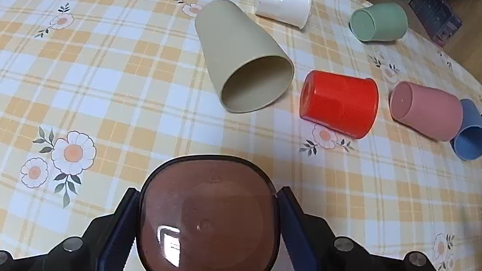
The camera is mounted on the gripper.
Prompt: If a robot asked for the item further right, in the camera's view, chose wrongly, which did it take, the red cup at x=337, y=101 or the brown translucent cup at x=208, y=236?
Response: the brown translucent cup

Prompt: If an editor dragged the two together until they overlapped, respecting occlusion by depth, which of the white cup at x=286, y=2 or the brown translucent cup at x=208, y=236 would stay fully visible?
Response: the brown translucent cup

Prompt: To shift a zoomed-in viewing window from the red cup at x=337, y=101 over to the beige cup at x=244, y=50, would the window move left or right?
Response: left

Prompt: A person stands opposite the camera, facing it. Is 'reach right from the white cup at x=286, y=2' the right advice for getting the brown translucent cup at x=208, y=236?
Response: yes

Prompt: Viewed upside down, would the brown translucent cup at x=208, y=236 look lower in the photo than the red cup at x=337, y=101?
Response: no

Prompt: If both were identical tools, which would look larger to this wrist camera, the brown translucent cup at x=208, y=236 or the red cup at x=337, y=101?
Response: the brown translucent cup

